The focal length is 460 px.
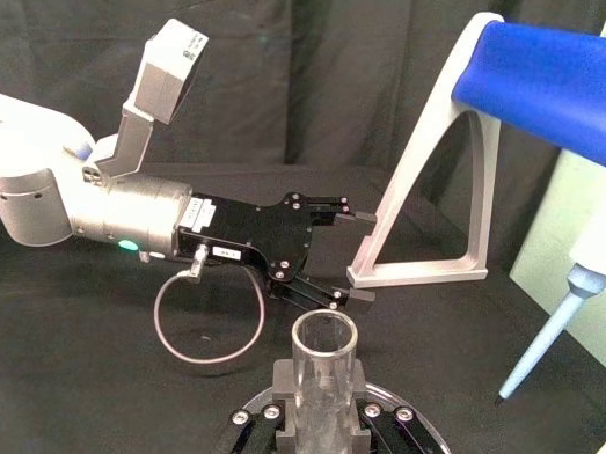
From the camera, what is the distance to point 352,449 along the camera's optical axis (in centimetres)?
13.4

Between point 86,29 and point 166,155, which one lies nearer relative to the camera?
point 86,29

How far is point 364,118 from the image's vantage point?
0.80m

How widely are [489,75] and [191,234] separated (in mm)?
274

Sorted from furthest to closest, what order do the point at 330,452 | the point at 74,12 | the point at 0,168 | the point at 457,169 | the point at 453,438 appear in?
the point at 457,169, the point at 74,12, the point at 453,438, the point at 0,168, the point at 330,452

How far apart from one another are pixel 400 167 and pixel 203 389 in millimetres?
273

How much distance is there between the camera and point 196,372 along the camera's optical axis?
14.48 inches

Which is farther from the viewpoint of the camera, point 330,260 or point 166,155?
point 166,155

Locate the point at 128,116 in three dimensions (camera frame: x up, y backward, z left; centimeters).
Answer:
(6.4, -25.9, 10.2)

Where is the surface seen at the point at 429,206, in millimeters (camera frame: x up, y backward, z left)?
(31, -703, -192)

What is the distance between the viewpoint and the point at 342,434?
132 mm

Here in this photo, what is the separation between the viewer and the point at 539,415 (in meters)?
0.38

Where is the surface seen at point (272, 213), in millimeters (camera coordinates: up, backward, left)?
(10, -358, 24)

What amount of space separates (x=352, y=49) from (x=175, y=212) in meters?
0.52

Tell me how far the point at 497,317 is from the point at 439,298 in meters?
0.06

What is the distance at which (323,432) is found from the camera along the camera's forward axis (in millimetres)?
131

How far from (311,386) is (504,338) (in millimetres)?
385

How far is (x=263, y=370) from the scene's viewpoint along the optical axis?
1.244 feet

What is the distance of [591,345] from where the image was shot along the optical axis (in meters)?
0.80

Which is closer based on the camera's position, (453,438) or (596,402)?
(453,438)

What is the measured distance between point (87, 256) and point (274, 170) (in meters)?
0.36

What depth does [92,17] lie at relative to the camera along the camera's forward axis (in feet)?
2.10

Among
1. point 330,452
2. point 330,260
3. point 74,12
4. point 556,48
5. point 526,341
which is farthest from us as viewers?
point 74,12
